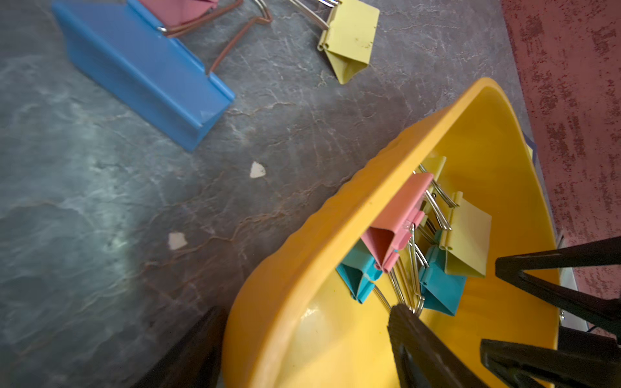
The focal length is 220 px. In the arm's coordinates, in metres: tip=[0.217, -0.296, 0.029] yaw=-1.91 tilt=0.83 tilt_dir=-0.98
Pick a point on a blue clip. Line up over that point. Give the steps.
Blue clip: pixel (143, 65)
Spot straight below the gripper: (282, 300)
Offset right in the image ≈ -0.067 m
Offset up in the image ≈ 0.089 m
Image right, in the arm's axes = (cos(yaw), sin(yaw)) = (cos(-1.91), sin(-1.91)) = (-0.333, -0.943)
Image up, in the arm's axes = (-sin(yaw), cos(yaw)) = (0.943, -0.333)
Move = offset right · image right + offset up · image up = -0.067 · (-0.333, -0.943) + 0.089 · (0.943, -0.333) = (0.106, 0.034) m
Goal = tip + move = (0.217, -0.296) + (0.106, 0.034) = (0.323, -0.262) m
Distance to move = √(0.106² + 0.034²) = 0.111 m
Lined up already (within 0.02 m)? 0.111 ≥ 0.02, so no
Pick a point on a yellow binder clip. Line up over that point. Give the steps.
Yellow binder clip: pixel (348, 35)
Spot straight below the gripper: (282, 300)
Offset right in the image ≈ 0.037 m
Offset up in the image ≈ 0.156 m
Image right, in the arm's axes = (cos(yaw), sin(yaw)) = (cos(-1.91), sin(-1.91)) = (-0.333, -0.943)
Image up, in the arm's axes = (-sin(yaw), cos(yaw)) = (0.943, -0.333)
Move = offset right · image right + offset up · image up = 0.037 · (-0.333, -0.943) + 0.156 · (0.943, -0.333) = (0.135, -0.087) m
Goal = tip + move = (0.217, -0.296) + (0.135, -0.087) = (0.352, -0.383) m
Distance to move = √(0.135² + (-0.087)²) = 0.161 m
Lined up already (within 0.02 m)? 0.161 ≥ 0.02, so no
